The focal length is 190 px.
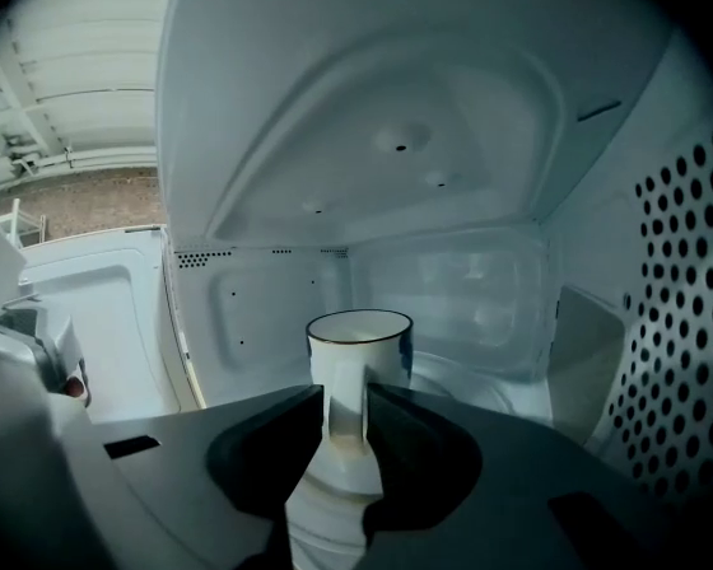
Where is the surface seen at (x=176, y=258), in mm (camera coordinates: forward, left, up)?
(155, 190, 29)

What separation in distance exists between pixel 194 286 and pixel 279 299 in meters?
0.12

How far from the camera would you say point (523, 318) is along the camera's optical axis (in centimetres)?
19.6

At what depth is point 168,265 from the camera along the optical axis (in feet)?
0.50

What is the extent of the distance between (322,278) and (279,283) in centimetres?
8.6

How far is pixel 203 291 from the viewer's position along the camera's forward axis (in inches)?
7.20

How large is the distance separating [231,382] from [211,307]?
3.93 inches

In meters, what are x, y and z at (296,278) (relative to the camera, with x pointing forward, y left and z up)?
(0.293, 0.095, 0.011)

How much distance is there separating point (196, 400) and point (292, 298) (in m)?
0.19

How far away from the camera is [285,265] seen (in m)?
0.28

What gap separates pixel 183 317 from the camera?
0.16 meters

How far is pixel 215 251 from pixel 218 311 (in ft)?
0.24

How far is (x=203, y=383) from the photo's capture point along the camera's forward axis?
0.570ft

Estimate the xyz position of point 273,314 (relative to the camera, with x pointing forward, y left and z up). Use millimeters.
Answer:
(260, 120, -43)

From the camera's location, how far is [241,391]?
0.681ft

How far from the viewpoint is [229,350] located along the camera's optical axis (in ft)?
0.68

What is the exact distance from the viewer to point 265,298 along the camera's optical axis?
252mm

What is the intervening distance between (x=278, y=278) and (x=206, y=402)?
0.19 m
